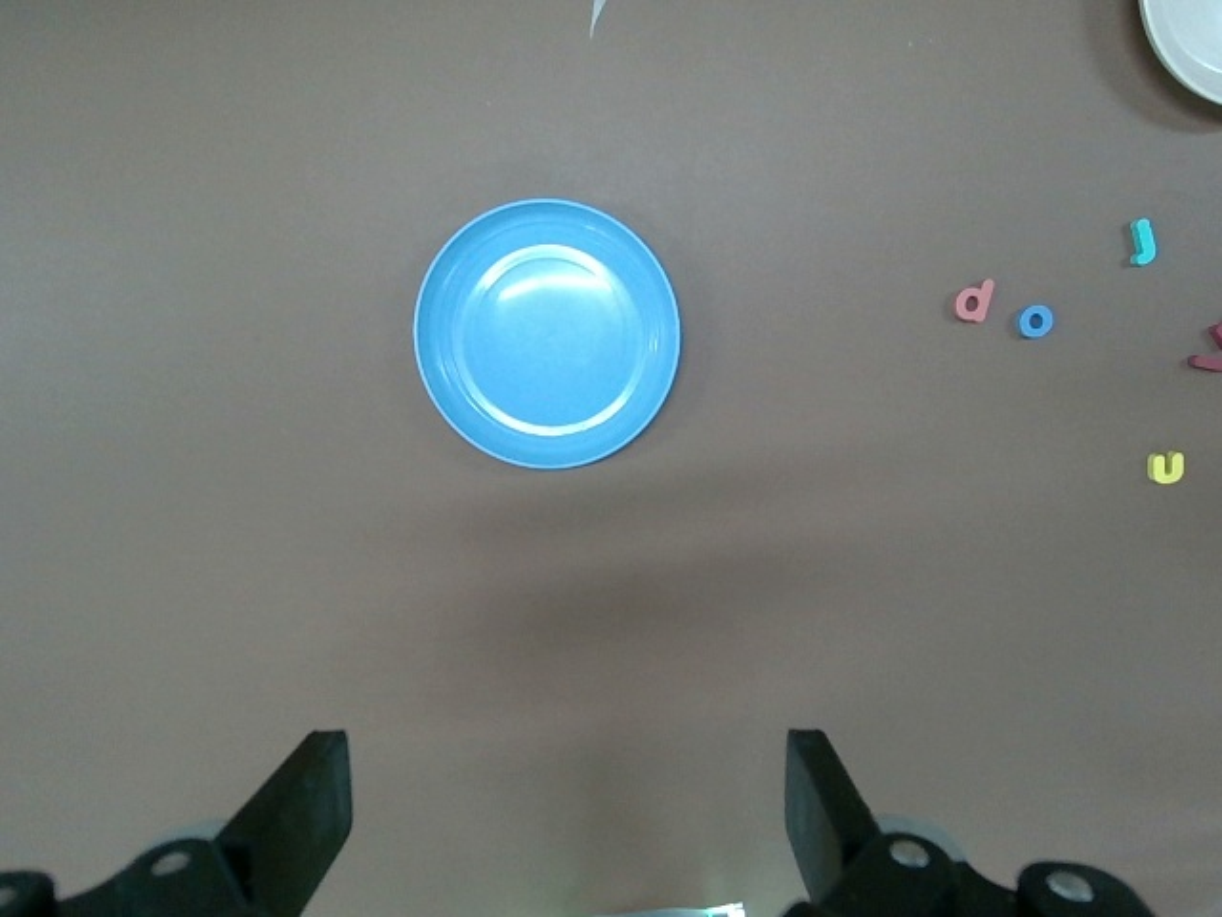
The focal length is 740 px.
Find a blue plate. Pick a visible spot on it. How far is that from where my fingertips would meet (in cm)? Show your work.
Where the fingertips would meet: at (570, 746), depth ≈ 16.4 cm
Blue plate: at (545, 306), depth ≈ 56.2 cm
Ahead = object depth - fingertip depth = 56.2 - 16.4 = 39.8 cm
Right of the fingertips ≈ -4.4 cm
Down from the fingertips ≈ -18.4 cm
Distance = sqrt(ahead^2 + right^2 + down^2) = sqrt(39.8^2 + (-4.4)^2 + (-18.4)^2) = 44.1 cm
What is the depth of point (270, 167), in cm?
54.8
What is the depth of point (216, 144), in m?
0.55
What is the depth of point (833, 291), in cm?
56.1
